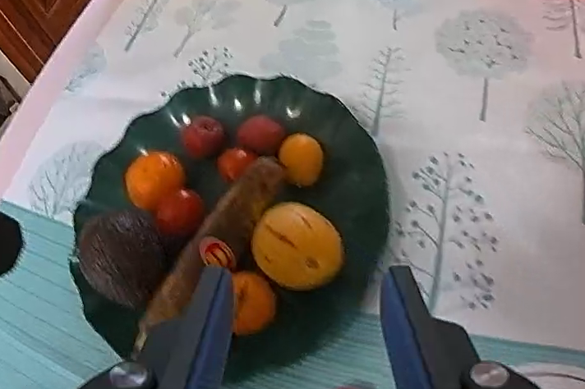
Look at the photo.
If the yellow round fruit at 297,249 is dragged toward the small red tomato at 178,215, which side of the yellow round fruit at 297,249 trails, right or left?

Right

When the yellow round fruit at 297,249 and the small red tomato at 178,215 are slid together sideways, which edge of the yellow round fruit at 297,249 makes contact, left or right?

Left

